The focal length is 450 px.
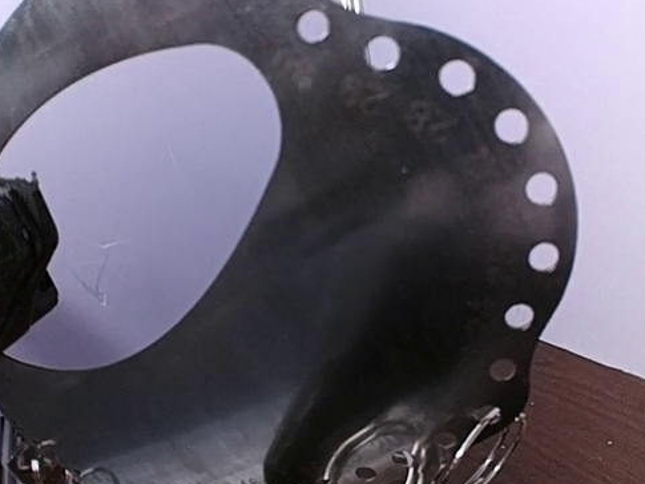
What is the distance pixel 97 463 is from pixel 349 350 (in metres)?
0.093

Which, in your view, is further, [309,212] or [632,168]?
[632,168]

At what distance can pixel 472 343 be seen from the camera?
0.064m

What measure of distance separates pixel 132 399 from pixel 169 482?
0.092 ft

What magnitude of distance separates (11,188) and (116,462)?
76 millimetres

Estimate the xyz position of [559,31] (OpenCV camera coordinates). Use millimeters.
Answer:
(286, -260, 459)

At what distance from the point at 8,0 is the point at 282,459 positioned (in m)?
0.674

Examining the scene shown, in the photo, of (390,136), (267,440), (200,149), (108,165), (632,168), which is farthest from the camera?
(200,149)

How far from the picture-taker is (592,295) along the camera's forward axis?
0.513 meters

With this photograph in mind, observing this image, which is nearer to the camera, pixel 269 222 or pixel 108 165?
pixel 269 222

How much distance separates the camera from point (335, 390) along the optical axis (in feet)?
0.237

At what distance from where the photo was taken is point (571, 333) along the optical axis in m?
0.552

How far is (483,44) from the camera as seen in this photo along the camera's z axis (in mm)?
559

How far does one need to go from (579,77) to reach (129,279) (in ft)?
2.202

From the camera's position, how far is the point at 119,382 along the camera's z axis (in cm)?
9.0

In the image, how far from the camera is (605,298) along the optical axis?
496 millimetres

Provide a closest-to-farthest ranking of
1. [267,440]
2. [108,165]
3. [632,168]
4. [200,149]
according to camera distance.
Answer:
[267,440], [632,168], [108,165], [200,149]

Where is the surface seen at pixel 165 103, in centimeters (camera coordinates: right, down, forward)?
(-23.1, -20.7, 62.1)

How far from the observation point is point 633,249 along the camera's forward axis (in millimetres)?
451

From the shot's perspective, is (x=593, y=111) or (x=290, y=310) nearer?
(x=290, y=310)

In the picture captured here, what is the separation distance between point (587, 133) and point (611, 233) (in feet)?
0.408

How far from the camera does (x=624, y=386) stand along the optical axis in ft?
1.503

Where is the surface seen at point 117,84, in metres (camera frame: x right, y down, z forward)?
(-0.292, -0.227, 0.576)
